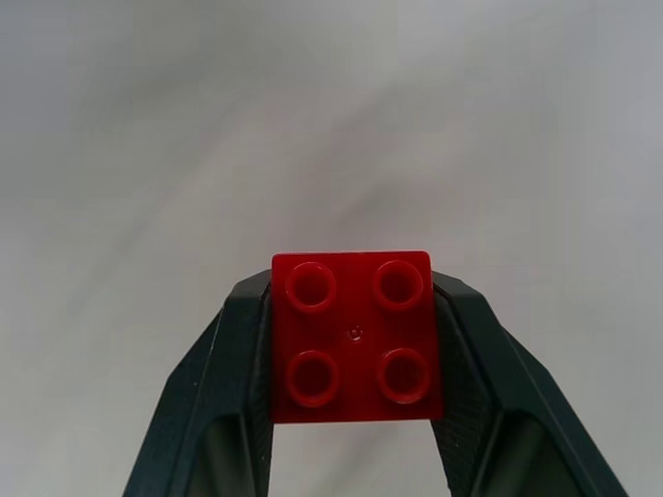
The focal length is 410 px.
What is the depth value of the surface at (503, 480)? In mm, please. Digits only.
62
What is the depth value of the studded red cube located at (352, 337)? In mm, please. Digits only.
77
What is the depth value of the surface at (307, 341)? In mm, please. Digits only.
77
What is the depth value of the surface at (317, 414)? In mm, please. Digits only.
74
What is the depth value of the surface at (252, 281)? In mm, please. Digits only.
84
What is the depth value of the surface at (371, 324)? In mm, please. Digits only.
77
